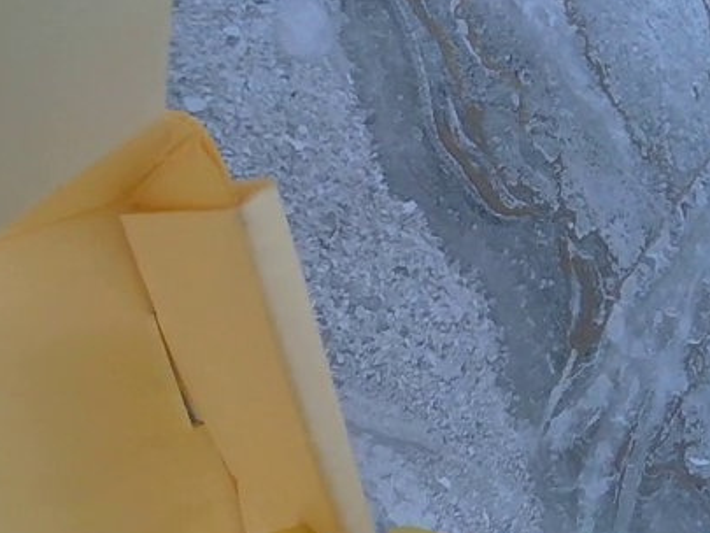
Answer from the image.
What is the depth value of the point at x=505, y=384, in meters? 0.153 meters
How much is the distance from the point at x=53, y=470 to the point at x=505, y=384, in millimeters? 96 millimeters
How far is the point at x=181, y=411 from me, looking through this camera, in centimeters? 10.8 centimeters
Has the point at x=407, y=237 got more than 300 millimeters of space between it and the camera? No
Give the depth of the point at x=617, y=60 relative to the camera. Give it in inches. 7.0 inches
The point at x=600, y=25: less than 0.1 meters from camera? No
